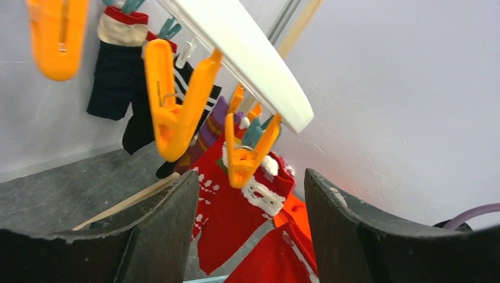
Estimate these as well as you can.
Q1. To set a cup at the far left of the pair in the image, next to which object should it go, the red sock near (243,207) or the orange plastic clip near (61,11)?
a: the orange plastic clip
b: the red sock
A1. a

Q2. From the viewpoint of someone standing in front of the camera but facing away from the lens, on which side, left or right, does the red sock near (243,207) sit relative to the orange plastic clip?
a: left
b: right
A2. b

Q3. If a depth image from this camera shows near things brighter, would the red sock near (243,207) appear darker than the orange plastic clip?
a: yes
b: no
A3. a

Q4. Taking the top-left corner as the origin, which would have the maximum y pixel coordinate, the orange plastic clip or the red sock near (243,207)?
a: the red sock
b: the orange plastic clip
A4. a

Q5. Which is safer from a crop that removes the bottom part of the photo, the red sock near (243,207) or the orange plastic clip?
a: the orange plastic clip
b: the red sock
A5. a

